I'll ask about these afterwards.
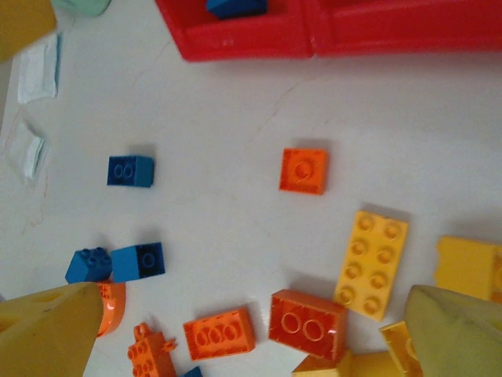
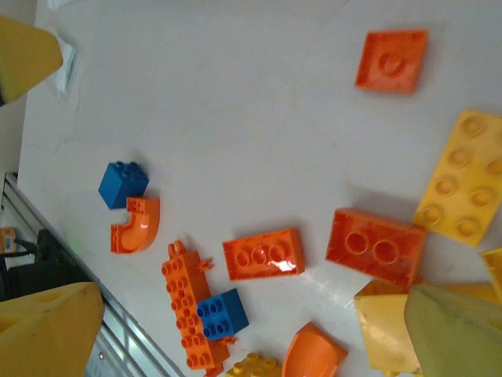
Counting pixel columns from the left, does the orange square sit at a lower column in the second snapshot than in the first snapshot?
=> no
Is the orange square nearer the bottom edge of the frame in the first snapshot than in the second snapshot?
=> yes
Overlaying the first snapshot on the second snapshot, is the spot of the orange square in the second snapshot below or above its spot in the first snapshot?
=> above
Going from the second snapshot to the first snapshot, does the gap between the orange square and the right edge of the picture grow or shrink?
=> grow
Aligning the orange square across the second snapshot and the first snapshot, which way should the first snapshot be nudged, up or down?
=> up
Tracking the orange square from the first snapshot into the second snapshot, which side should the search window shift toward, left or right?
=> right
